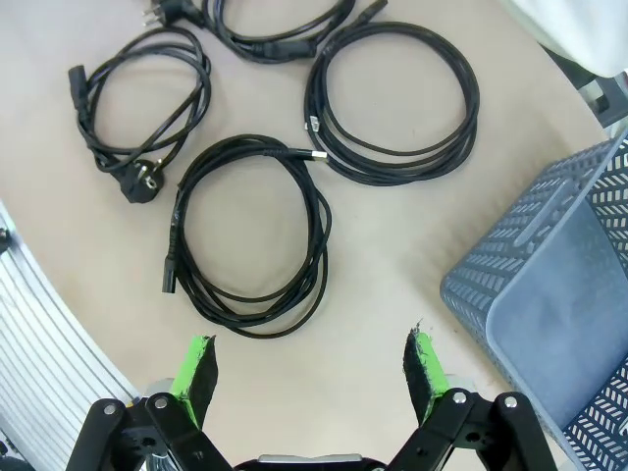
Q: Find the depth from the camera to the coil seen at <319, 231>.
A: Estimated at 0.303 meters.
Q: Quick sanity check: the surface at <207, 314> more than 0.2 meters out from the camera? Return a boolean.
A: true
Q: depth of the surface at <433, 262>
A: Estimated at 0.322 meters.
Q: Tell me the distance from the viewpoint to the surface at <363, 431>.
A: Approximately 0.334 meters.
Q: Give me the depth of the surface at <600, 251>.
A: About 0.314 meters.
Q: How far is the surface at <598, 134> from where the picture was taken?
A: Roughly 0.310 meters from the viewpoint.
